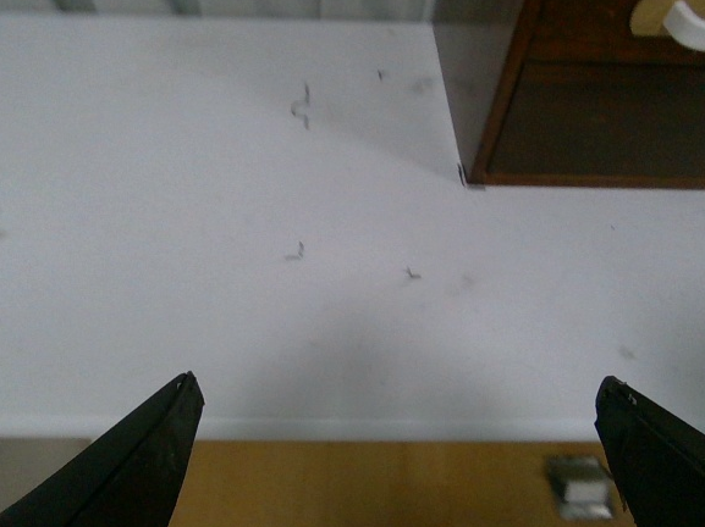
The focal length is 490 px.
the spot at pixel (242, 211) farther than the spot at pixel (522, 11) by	4.2 inches
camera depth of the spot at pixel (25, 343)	12.6 inches
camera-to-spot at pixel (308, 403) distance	11.9 inches
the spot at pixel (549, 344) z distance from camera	13.4 inches
